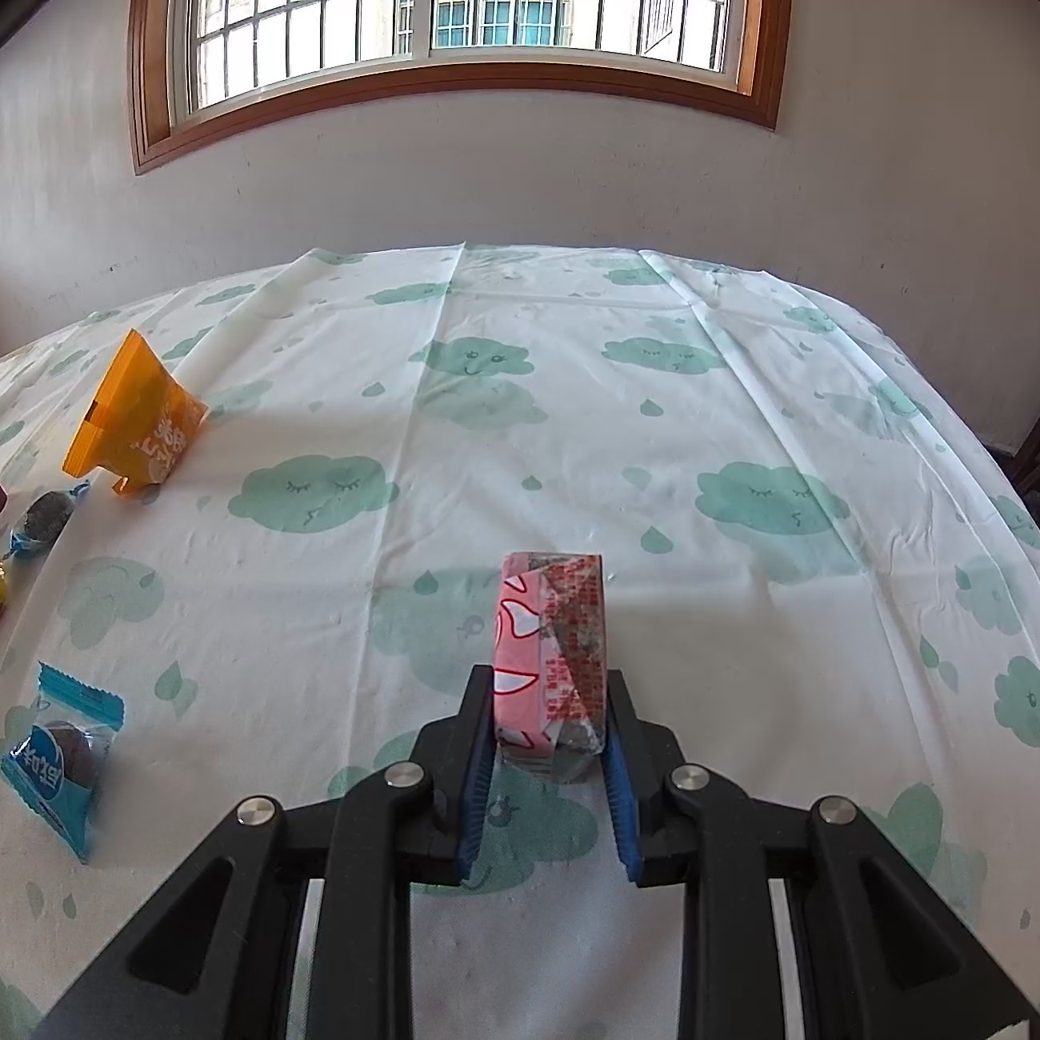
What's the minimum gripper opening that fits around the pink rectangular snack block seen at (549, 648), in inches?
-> 0.9 inches
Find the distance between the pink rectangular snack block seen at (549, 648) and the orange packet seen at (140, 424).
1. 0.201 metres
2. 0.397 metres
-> 1.
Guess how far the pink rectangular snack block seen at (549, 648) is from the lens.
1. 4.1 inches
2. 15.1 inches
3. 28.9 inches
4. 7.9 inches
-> 1.
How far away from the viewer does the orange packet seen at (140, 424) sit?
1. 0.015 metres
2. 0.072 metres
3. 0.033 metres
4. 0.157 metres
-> 4.
